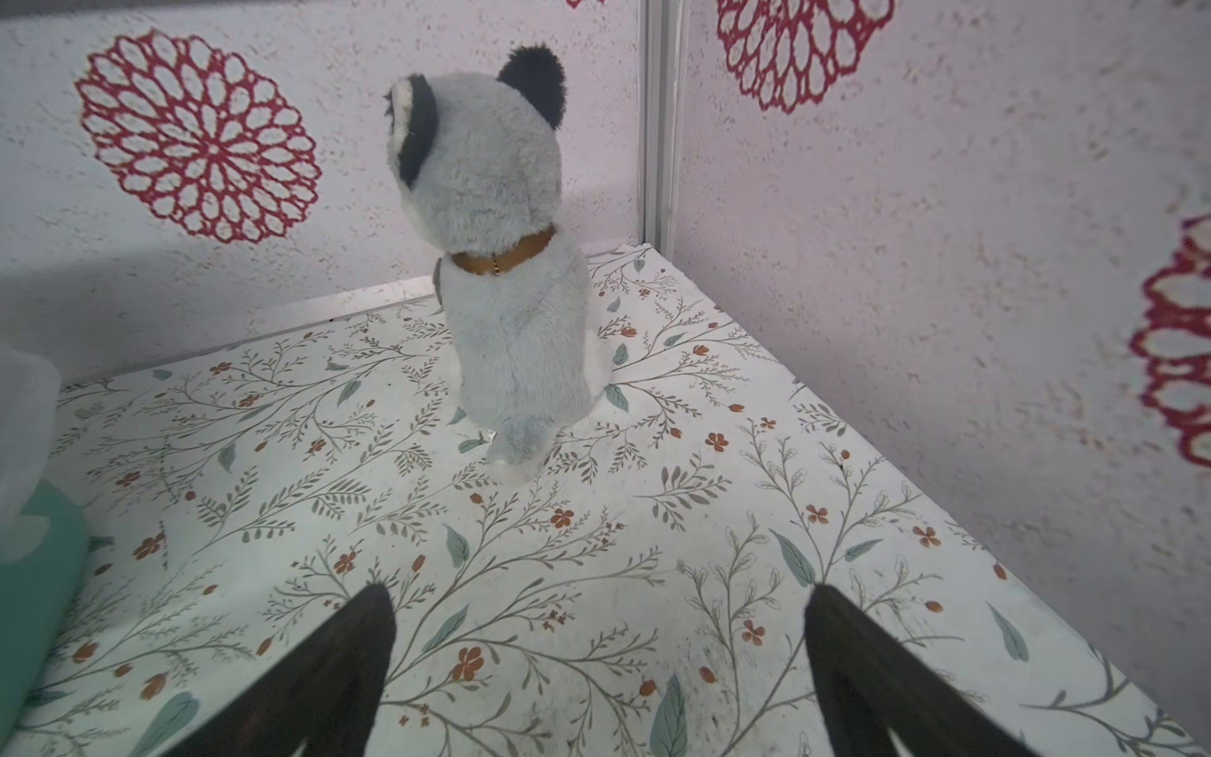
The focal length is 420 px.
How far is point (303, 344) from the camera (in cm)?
44.7
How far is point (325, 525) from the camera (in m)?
0.289
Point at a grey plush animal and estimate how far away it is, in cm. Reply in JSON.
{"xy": [473, 124], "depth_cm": 24.7}
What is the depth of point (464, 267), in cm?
29.3
